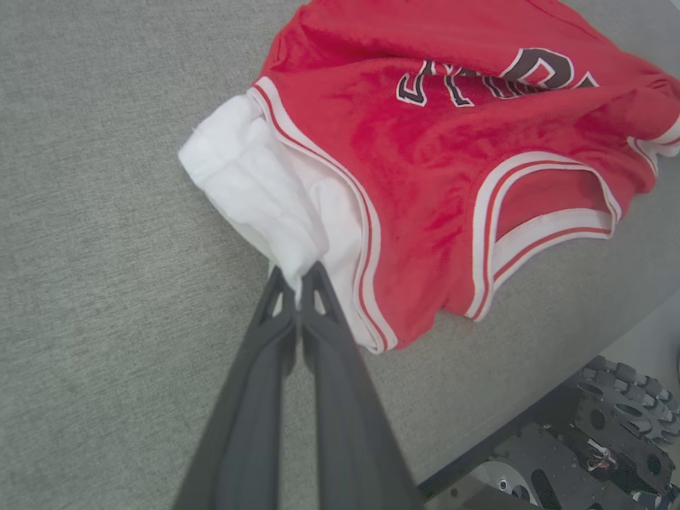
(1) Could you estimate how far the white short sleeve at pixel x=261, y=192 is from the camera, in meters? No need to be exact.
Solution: It's about 0.13 meters away.
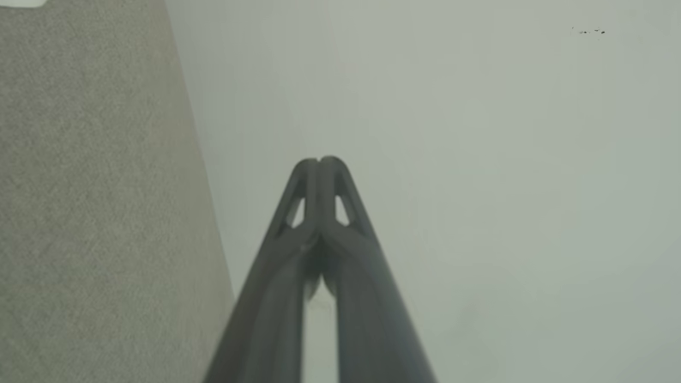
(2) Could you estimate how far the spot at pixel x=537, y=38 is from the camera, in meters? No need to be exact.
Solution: It's about 0.55 meters away.
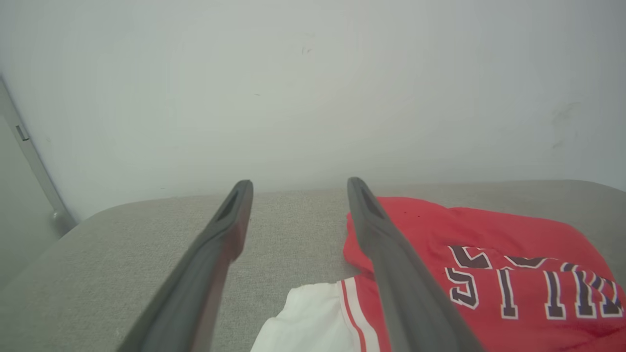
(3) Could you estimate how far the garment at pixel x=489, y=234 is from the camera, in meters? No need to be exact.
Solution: It's about 0.30 meters away.
